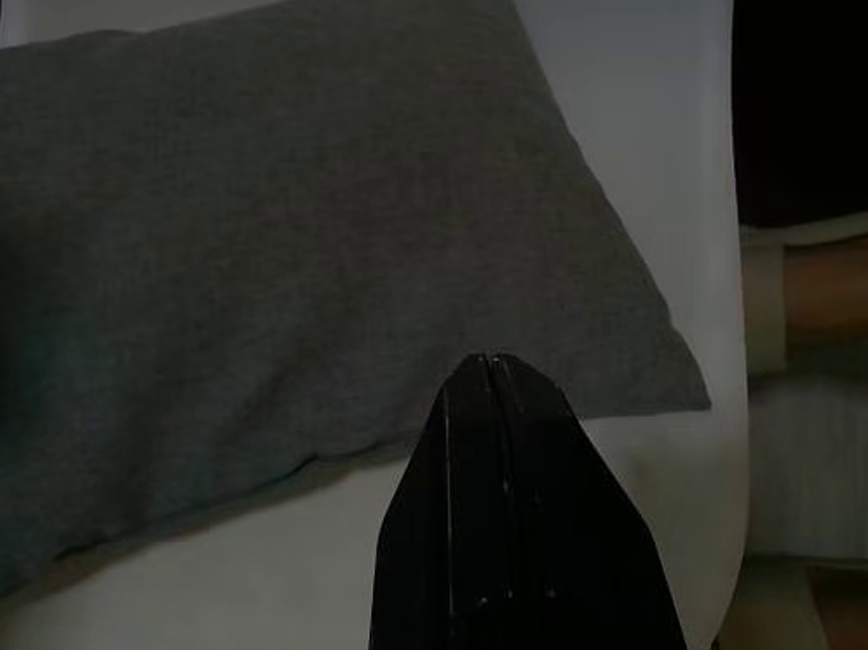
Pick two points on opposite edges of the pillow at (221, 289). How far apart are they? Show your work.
Physical size ≈ 19.9 cm
Opposite edges: (146, 36), (278, 480)
Size in pixels = √((278 - 146)² + (480 - 36)²) = 463 px
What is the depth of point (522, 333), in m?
0.284
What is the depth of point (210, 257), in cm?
26.5
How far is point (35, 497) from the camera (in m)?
0.258
